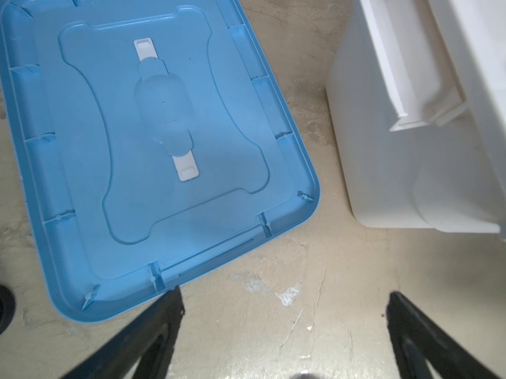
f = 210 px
The off-center distance of the white bin at (489, 69) from the gripper centerline is 8.2 centimeters right.
In the camera picture, the vertical way to aim at the white bin at (489, 69) is up.
Compared with the jaws, the blue lid at (168, 171) is off to the left.
The blue lid at (168, 171) sits 21.2 centimeters from the camera.
Along where the gripper points, the separation between its tips and the white bin at (489, 69) is 3.0 centimeters.
